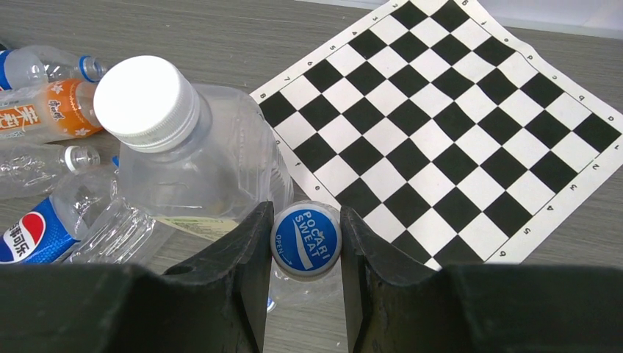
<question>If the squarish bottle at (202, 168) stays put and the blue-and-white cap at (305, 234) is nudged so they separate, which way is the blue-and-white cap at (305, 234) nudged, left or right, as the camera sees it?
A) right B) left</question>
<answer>A) right</answer>
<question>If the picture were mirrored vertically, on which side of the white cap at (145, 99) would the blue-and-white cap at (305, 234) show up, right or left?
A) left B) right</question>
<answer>B) right</answer>
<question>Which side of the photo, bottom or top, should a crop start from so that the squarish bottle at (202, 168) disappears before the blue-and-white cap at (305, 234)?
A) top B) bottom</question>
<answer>A) top</answer>
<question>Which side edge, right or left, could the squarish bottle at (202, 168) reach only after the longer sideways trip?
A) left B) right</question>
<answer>B) right</answer>
